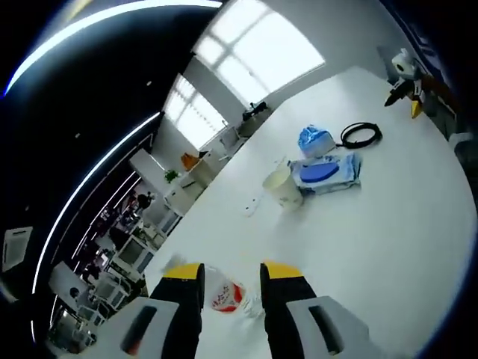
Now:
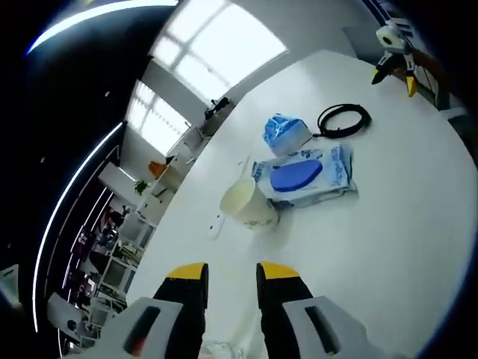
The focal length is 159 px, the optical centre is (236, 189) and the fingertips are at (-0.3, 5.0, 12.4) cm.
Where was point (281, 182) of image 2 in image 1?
[308, 175]
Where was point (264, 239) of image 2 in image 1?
[290, 215]
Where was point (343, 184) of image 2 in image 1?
[350, 179]
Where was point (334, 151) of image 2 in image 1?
[348, 157]
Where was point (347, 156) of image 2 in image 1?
[357, 161]
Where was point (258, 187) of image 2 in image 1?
[292, 175]
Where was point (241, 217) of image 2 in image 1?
[278, 192]
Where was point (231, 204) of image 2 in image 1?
[271, 183]
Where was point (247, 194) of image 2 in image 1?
[283, 179]
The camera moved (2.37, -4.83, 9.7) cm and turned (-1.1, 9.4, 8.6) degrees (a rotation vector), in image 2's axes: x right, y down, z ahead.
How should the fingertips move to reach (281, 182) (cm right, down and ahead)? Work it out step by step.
In image 1: (308, 175)
Lens distortion: too large to triangulate
Estimated depth ≈ 29.0 cm
Right of the camera ≈ 8.5 cm
Down from the camera ≈ -1.4 cm
Offset = (right, down, depth) − fingertips = (8.5, -1.4, 29.0) − (-0.3, 5.0, 12.4) = (8.8, -6.4, 16.6) cm
Between the fingers? no
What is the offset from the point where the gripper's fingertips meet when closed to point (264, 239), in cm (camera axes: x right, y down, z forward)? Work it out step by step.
In image 1: (290, 215)
Lens distortion: small
Without the rotation = (290, 215) rotated by (1.1, -9.4, -8.6) degrees = (265, 205)
Shift in y = 205 − 239 = -34 px
Pixels from centre = 205 − 189 = 16 px
Depth = (focal length × move down − pixels from centre × move ahead) / shift = (159 × (-4.83) − 16 × 9.7) / (-34) = (-767.97 − 155.2) / (-34) = -923.17 / (-34) = 27.2 cm
Right of the camera ≈ 5.0 cm
Down from the camera ≈ 8.9 cm
Offset = (right, down, depth) − fingertips = (5.0, 8.9, 27.2) − (-0.3, 5.0, 12.4) = (5.3, 3.9, 14.8) cm
Between the fingers? no
